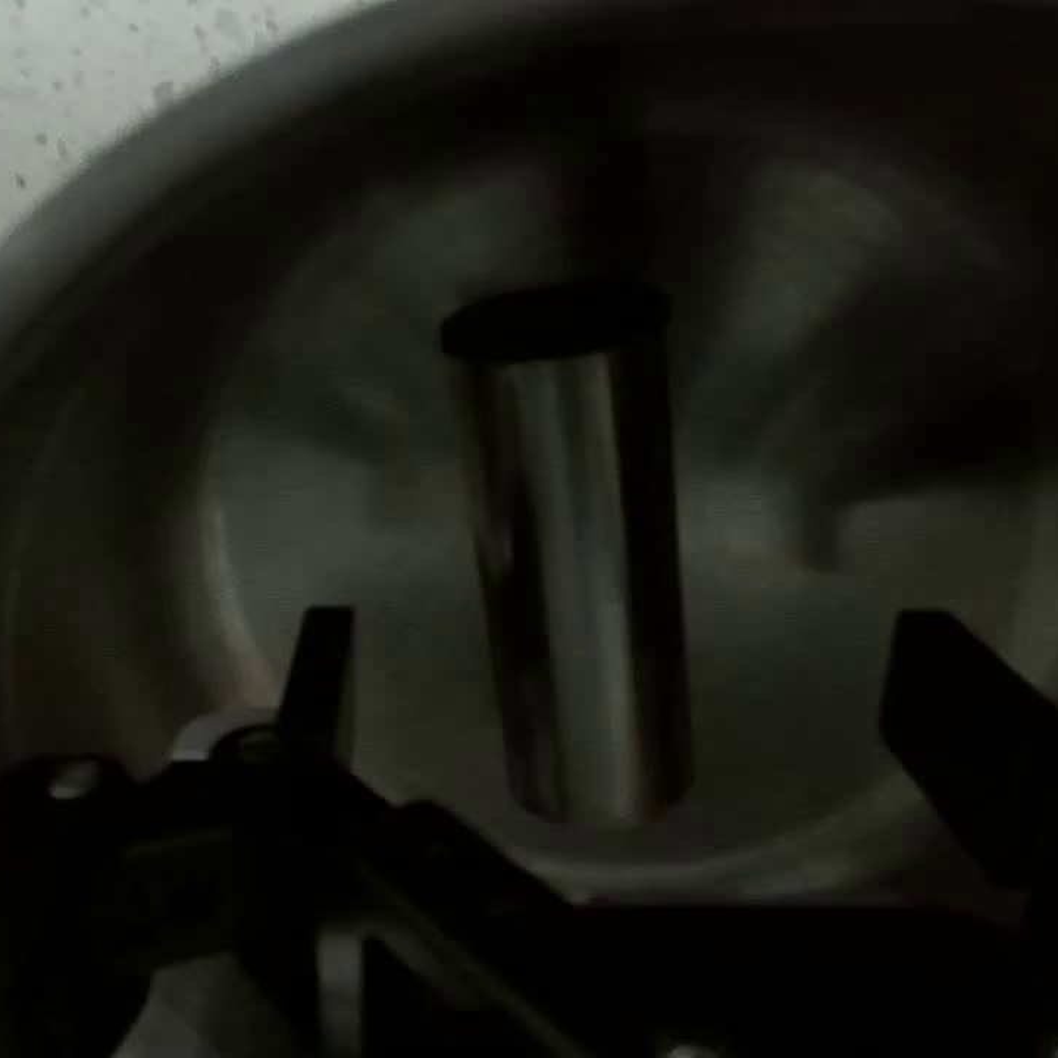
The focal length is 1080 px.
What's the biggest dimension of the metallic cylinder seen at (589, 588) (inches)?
Approximately 3.4 in
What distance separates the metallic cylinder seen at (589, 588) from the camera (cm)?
Approximately 16.0 cm
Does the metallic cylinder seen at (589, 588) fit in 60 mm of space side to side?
Yes
